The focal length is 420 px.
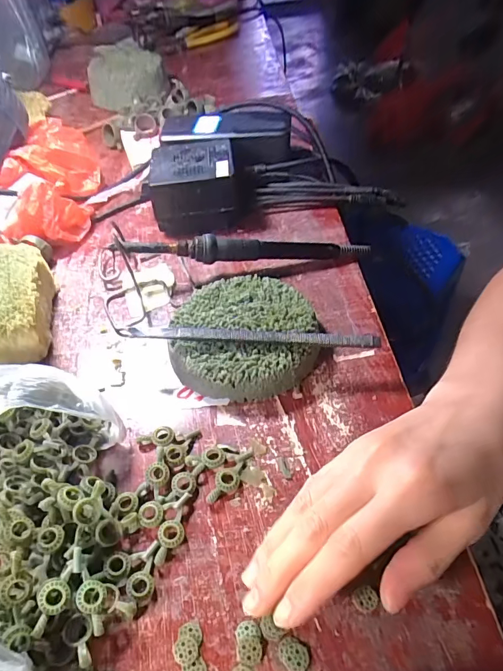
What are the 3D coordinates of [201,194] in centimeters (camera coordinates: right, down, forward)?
(-4.8, -11.7, 39.3)

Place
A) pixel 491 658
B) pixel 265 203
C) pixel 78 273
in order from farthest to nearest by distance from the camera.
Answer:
1. pixel 265 203
2. pixel 78 273
3. pixel 491 658

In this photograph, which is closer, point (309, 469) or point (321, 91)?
point (309, 469)

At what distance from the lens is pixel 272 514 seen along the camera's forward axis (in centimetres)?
21.9

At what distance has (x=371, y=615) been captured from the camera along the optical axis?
18.3 centimetres

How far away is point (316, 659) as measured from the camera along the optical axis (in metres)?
0.171

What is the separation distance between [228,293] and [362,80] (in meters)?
2.507

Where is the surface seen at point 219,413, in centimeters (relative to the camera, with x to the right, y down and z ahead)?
(-2.3, 5.6, 26.9)

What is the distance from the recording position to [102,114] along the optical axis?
2.024 ft

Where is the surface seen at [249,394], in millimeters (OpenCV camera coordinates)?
(-3, 43, 269)

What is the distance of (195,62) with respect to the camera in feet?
2.441

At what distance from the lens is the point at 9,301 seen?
0.957 ft

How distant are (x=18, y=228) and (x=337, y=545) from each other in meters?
0.372

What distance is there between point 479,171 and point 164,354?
1.951 metres

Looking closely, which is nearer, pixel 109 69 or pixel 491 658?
pixel 491 658

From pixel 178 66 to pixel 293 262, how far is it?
1.788 ft

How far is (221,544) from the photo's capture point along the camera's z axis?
8.18 inches

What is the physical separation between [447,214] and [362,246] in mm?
1581

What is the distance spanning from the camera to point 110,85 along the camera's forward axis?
639 millimetres

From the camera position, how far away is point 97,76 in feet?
2.084

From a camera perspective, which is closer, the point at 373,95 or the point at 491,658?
the point at 491,658

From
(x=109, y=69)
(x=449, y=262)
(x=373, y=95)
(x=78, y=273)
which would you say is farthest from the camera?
(x=373, y=95)

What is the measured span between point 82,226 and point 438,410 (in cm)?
36.2
